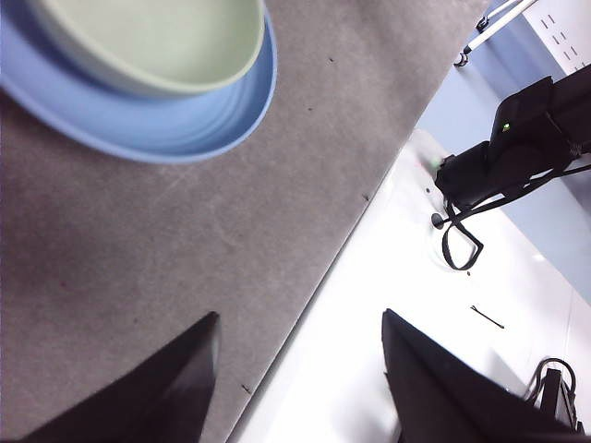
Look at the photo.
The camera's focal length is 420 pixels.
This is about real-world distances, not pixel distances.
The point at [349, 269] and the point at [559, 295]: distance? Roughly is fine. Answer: Somewhere around 37 cm.
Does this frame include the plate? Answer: yes
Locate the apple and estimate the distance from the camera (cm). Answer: I can't find the apple in this picture.
